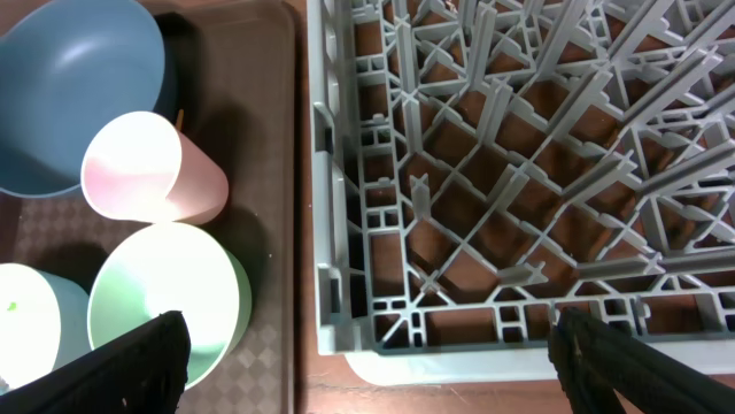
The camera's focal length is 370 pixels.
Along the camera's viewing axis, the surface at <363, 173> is 12in out.
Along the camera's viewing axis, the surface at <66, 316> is 11in out.
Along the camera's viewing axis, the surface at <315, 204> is 8in out.
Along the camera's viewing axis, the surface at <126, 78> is 15in out.
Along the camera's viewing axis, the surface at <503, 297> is 10in out.
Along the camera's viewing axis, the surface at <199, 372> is 10in out.
